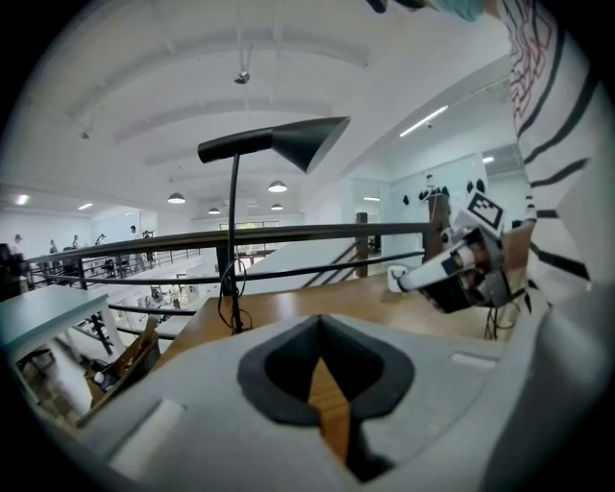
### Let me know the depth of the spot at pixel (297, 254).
238.7cm or so.

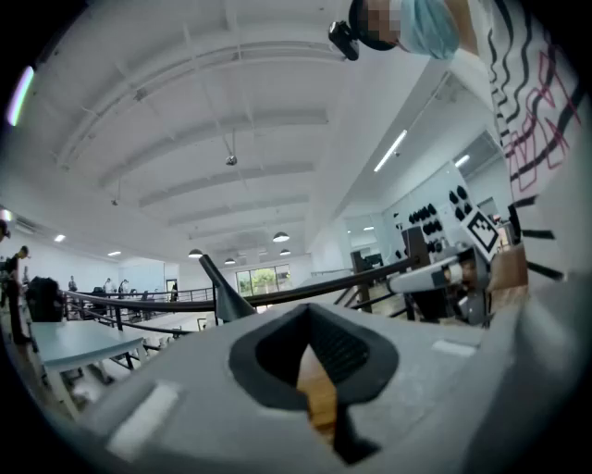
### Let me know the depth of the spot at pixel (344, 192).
262.8cm or so.

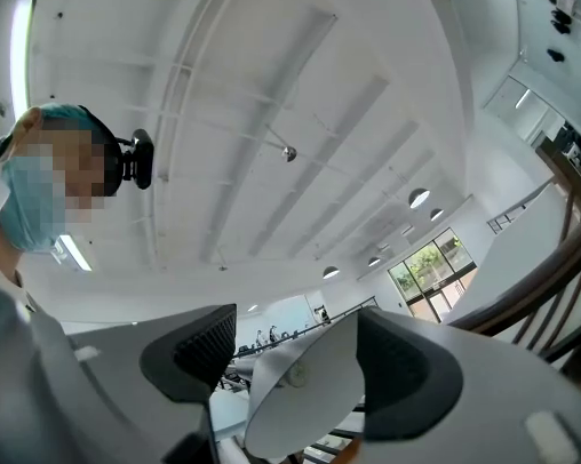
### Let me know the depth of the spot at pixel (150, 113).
152.4cm or so.

